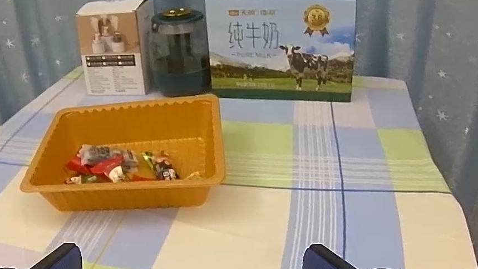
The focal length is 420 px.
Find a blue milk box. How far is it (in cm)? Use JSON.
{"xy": [280, 44], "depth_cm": 74.1}
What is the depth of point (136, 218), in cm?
55.7
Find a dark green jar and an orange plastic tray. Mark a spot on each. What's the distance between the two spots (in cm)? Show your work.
Dark green jar: pixel (180, 52), depth ≈ 79.7 cm
Orange plastic tray: pixel (211, 127), depth ≈ 61.3 cm
Offset across the image ≈ 16.5 cm
Depth offset = 79.7 − 61.3 = 18.4 cm
Total distance = √(offset across the image² + depth offset²) = √(16.5² + 18.4²) = 24.7 cm
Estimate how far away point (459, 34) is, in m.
0.798
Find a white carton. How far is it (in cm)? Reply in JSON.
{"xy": [116, 49], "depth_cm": 82.4}
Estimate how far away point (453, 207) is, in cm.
49.6
